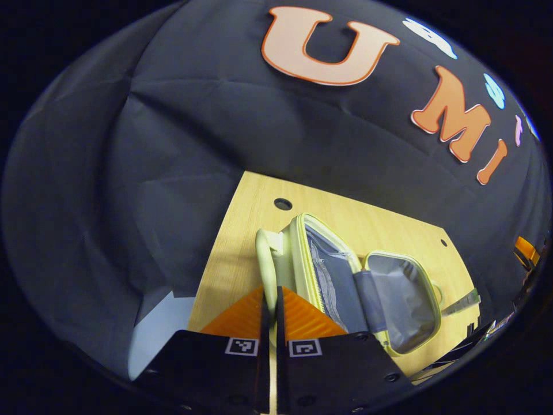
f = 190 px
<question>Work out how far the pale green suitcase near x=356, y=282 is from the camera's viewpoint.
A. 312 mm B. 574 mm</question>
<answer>A</answer>
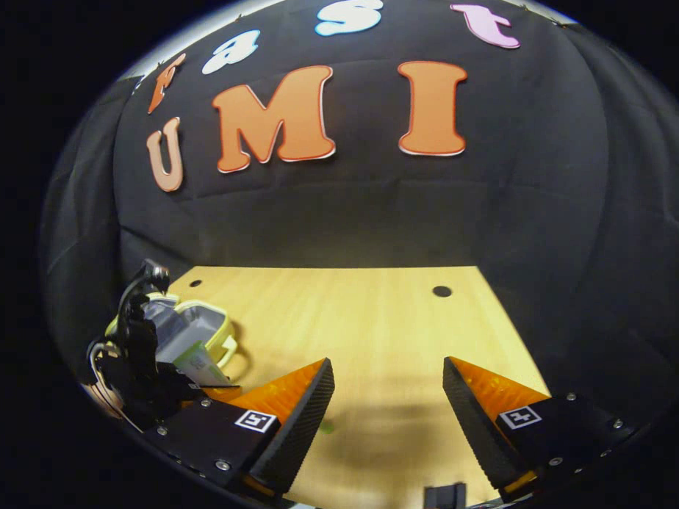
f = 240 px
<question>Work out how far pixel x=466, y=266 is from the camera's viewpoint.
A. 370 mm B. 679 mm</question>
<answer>B</answer>
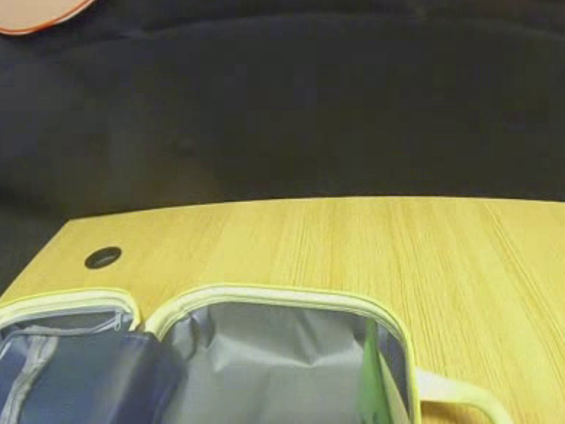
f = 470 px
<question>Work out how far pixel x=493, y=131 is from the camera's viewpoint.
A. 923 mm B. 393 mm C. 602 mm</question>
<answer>C</answer>
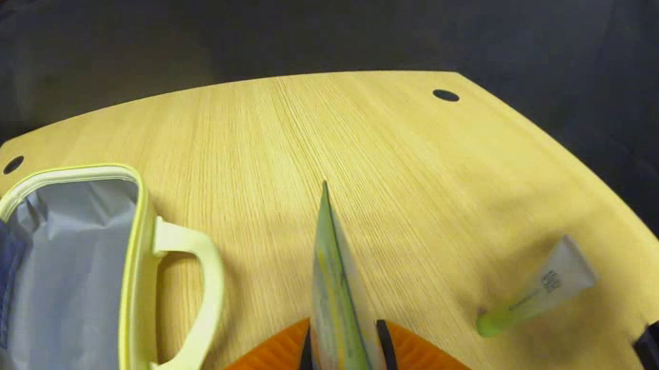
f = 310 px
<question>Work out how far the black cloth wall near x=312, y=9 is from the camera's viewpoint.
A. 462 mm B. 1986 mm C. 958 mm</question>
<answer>A</answer>
